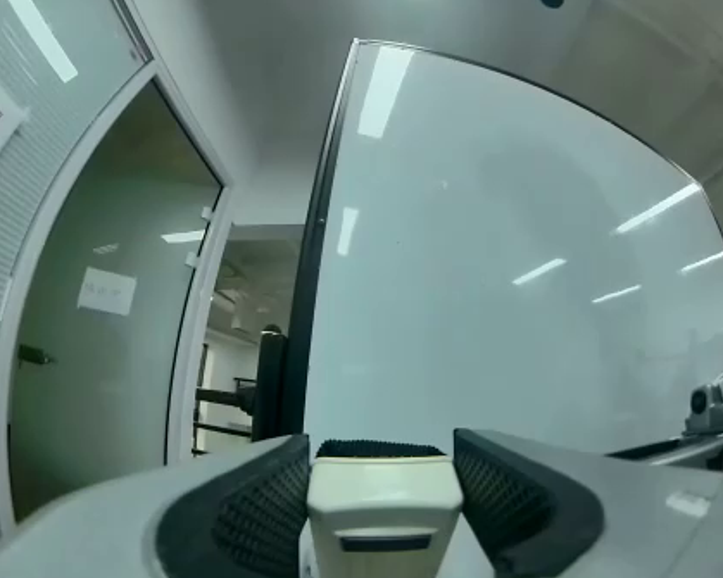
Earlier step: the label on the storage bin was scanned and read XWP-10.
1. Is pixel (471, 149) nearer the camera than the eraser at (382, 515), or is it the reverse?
the eraser at (382, 515)
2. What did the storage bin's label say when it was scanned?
XWP-10
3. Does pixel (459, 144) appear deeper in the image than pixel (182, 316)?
no
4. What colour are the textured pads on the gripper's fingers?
Black
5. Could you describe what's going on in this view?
A gripper with dark, textured pads holds a pale block with a dark, bristly top in front of a large, glossy whiteboard. To the left is a glass door with a sheet of paper stuck on it, and a gap beside it shows part of another area. Ceiling lights reflect off the shiny surfaces.
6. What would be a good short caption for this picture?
Gripper holding an eraser at a whiteboard
